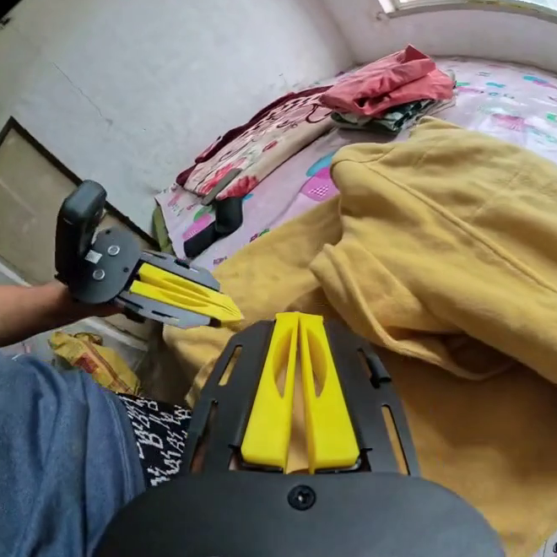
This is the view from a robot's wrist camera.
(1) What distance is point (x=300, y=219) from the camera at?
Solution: 51.7 centimeters.
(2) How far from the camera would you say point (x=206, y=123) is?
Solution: 163.6 centimeters.
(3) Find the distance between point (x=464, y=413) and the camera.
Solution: 16.6 centimeters.
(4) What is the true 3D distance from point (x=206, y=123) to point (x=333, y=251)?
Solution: 191.9 centimeters.
